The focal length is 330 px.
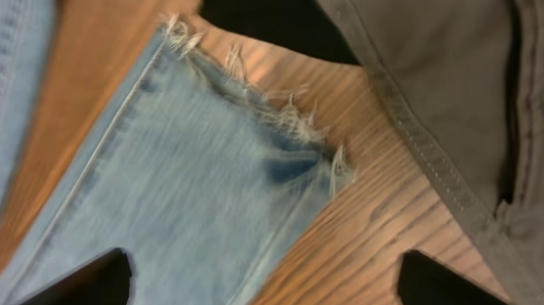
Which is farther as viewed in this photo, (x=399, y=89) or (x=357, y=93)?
(x=357, y=93)

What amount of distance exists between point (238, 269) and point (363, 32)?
174 millimetres

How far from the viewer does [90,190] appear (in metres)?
0.229

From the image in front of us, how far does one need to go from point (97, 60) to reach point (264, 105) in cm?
10.2

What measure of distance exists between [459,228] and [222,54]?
0.157 m

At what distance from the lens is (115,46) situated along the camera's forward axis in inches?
7.22

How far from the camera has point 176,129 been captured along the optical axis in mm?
195

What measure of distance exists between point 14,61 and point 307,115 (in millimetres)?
186

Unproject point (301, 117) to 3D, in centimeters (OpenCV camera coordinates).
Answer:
(1.6, -1.9, 17.6)

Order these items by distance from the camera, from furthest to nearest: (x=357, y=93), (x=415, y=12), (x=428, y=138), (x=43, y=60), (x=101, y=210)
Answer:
(x=101, y=210) > (x=43, y=60) > (x=357, y=93) > (x=428, y=138) > (x=415, y=12)

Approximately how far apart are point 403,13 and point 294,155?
0.093m

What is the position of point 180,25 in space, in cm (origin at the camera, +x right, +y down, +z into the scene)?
(-4.8, -6.7, 17.1)

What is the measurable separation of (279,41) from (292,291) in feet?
0.527

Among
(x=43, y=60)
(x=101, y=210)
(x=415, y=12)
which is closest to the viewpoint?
(x=415, y=12)

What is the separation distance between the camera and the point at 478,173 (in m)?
0.142

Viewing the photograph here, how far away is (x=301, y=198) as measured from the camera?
0.195m

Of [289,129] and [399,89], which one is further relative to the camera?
[289,129]

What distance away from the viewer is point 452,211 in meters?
0.165

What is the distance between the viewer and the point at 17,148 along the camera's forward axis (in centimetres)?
22.9

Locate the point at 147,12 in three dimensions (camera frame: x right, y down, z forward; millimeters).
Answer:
(-66, -74, 172)

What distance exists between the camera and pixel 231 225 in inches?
8.44

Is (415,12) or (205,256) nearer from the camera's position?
(415,12)

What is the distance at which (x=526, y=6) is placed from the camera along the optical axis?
0.107 metres
